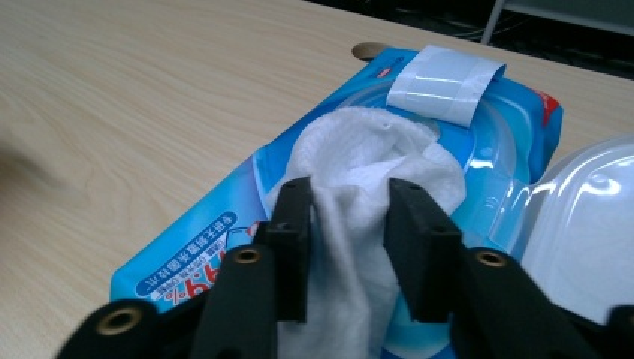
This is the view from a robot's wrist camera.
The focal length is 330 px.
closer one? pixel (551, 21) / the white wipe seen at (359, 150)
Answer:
the white wipe seen at (359, 150)
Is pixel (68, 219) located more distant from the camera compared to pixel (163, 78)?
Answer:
no
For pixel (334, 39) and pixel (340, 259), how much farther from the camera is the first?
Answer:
10.8 inches
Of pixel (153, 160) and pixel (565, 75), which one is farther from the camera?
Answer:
pixel (565, 75)
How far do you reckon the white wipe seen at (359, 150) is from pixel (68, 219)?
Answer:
7.2 inches
